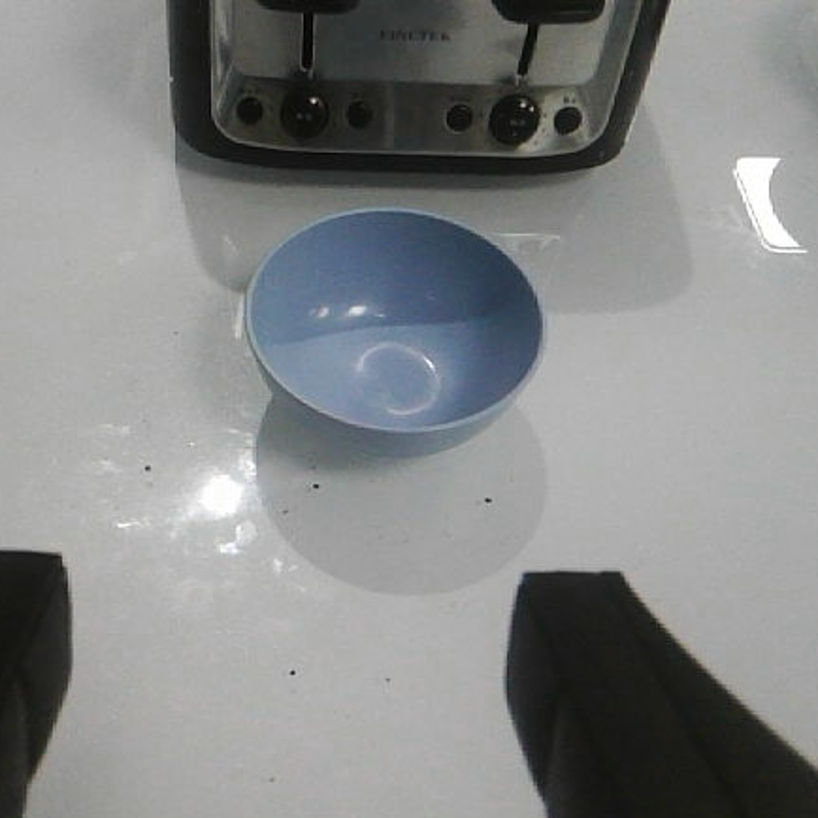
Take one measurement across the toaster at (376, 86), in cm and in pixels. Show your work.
True size ≈ 25.5 cm
Opposite edges: (172, 86), (641, 86)
Size in the image = 641 - 172 = 469 px
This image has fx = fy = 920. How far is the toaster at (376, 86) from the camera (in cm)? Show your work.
Depth = focal length × true size / size in the image = 920 × 25.5 / 469 = 50.0 cm
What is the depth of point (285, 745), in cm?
35.7
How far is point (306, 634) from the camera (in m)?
0.384
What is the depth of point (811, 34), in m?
0.657
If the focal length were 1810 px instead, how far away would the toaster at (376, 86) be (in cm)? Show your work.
Depth = focal length × true size / size in the image = 1810 × 25.5 / 469 = 98.4 cm
